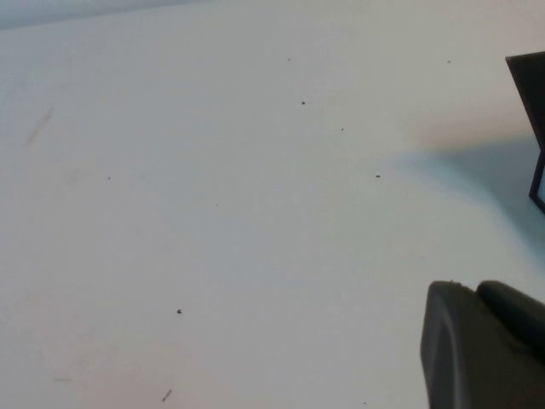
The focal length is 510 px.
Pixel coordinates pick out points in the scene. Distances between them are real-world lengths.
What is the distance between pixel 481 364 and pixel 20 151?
50.1 cm

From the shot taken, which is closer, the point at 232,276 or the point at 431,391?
the point at 431,391

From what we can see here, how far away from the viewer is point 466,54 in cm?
50.1

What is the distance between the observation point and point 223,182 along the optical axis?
1.354 ft

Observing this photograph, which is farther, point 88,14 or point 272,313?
point 88,14

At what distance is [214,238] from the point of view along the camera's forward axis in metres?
0.367

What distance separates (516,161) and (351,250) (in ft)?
0.476

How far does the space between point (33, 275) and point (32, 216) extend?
69mm

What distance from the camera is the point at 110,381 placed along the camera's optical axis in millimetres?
294

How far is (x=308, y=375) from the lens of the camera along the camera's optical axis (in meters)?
0.277

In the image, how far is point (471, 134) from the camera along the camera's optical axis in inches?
16.08

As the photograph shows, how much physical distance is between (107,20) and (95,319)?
0.520m

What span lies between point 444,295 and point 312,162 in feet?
1.036

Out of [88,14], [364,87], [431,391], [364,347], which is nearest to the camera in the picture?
[431,391]

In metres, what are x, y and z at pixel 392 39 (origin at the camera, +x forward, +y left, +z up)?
(0.548, -0.130, 0.182)

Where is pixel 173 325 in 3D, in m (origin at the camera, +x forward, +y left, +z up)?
(0.316, 0.059, -0.070)

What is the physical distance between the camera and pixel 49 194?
1.430ft

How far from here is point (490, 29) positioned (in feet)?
1.738

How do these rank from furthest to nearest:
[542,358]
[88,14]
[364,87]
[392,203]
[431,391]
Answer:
[88,14], [364,87], [392,203], [431,391], [542,358]

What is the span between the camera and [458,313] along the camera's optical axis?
9.5 cm

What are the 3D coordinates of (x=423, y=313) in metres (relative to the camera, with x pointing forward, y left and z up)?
(0.295, -0.088, -0.059)

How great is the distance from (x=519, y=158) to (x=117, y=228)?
30.1 cm
